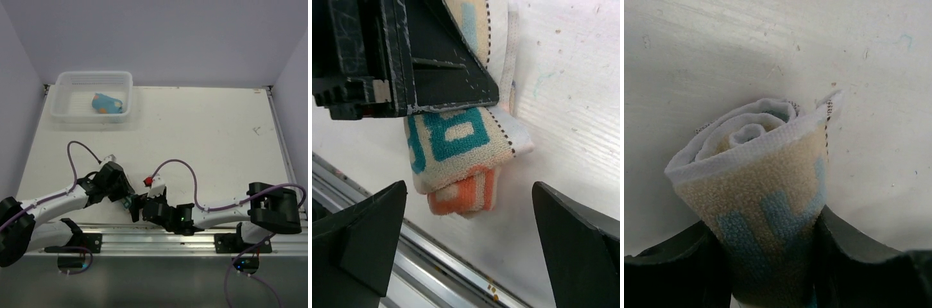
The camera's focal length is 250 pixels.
Query: The cream towel at x=763, y=186 closer than 0.13m to the lens?
Result: yes
Query: Please tell me the depth of the spot at x=870, y=61 as seen from the camera. Use m. Answer in a sentence.
Result: The camera is 0.160m from the spot at x=870, y=61.
Query: Need to know if the spot at x=796, y=144 is further from the camera than the spot at x=852, y=155.
Result: no
Query: Tell me how far into the scene the spot at x=864, y=99 sits, measured from the camera. Use m. Tell me briefly.
Result: Estimated at 0.170m.
Query: Report the depth value at the spot at x=705, y=25. Use m. Tell me briefly.
Result: About 0.112m from the camera.
Query: Measured from the camera, is the spot at x=908, y=190 farther than the spot at x=817, y=196?
Result: yes
